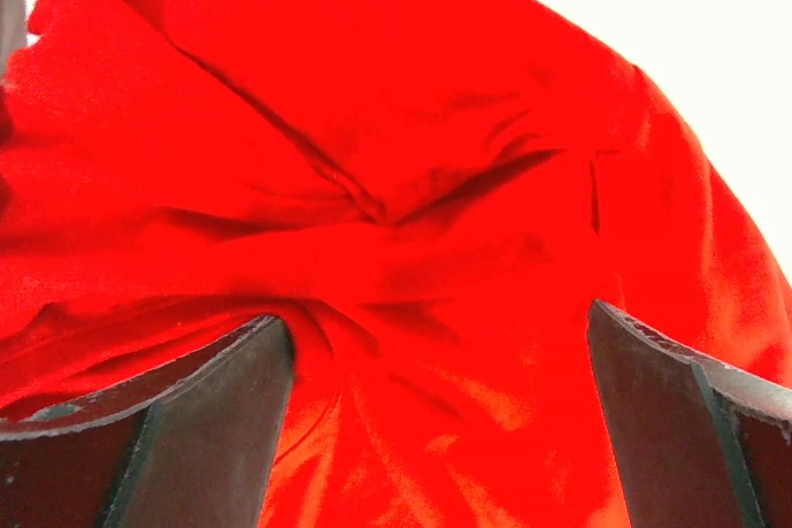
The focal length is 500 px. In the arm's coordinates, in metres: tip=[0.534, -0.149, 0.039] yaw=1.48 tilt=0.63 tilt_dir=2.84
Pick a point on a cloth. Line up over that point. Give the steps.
Cloth: pixel (400, 171)
Where the gripper would land: (438, 300)
Error right in the picture ≈ -0.012 m
Error up in the picture ≈ 0.042 m
Picture right, in the arm's axes = (cos(yaw), sin(yaw)) = (cos(1.48), sin(1.48)) = (0.091, 0.996)
Picture up, in the arm's axes = (-sin(yaw), cos(yaw)) = (-0.996, 0.091)
Move = error right · picture right + error up · picture up = -0.012 · (0.091, 0.996) + 0.042 · (-0.996, 0.091) = (-0.043, -0.008) m
New position = tip + move = (0.534, -0.149) + (-0.043, -0.008) = (0.491, -0.157) m
Distance to move = √((-0.043)² + (-0.008)²) = 0.044 m
Already lined up (within 0.02 m)? 0.044 ≥ 0.02, so no
